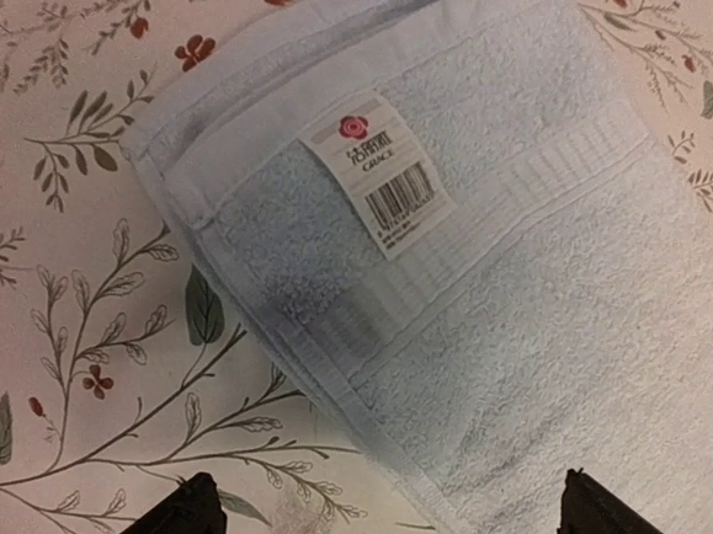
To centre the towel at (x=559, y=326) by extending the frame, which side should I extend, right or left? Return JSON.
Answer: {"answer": "right"}
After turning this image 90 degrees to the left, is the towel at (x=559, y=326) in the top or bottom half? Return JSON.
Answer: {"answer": "top"}
